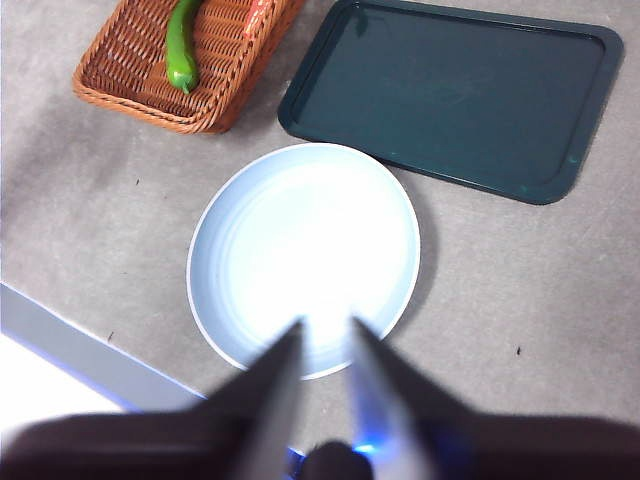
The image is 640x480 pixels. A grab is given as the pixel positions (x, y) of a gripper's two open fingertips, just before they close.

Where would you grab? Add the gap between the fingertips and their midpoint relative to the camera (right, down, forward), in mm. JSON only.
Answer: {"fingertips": [[353, 182], [377, 154]], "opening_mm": 32, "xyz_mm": [32, -61, 390]}

